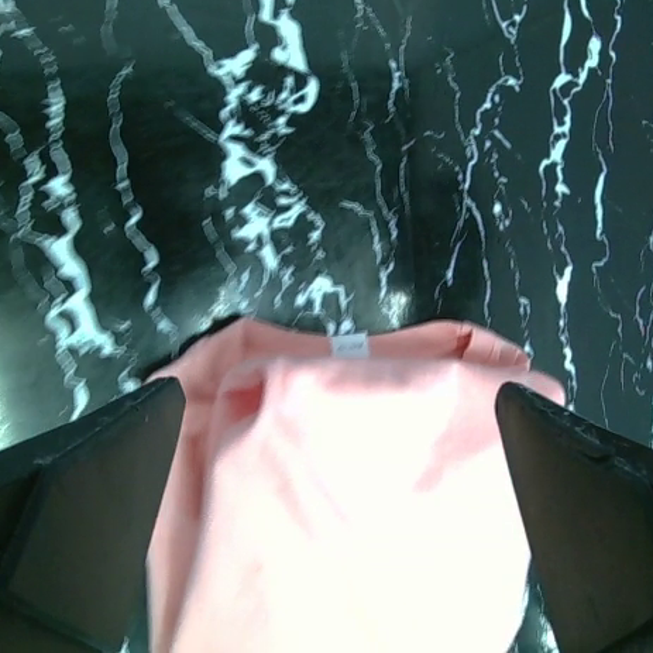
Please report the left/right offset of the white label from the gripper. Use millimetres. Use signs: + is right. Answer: +4
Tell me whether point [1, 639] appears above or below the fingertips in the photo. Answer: below
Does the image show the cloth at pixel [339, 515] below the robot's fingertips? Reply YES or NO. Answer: YES
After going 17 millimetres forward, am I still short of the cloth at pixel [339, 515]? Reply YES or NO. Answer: YES
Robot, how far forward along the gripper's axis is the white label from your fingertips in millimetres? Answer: 124
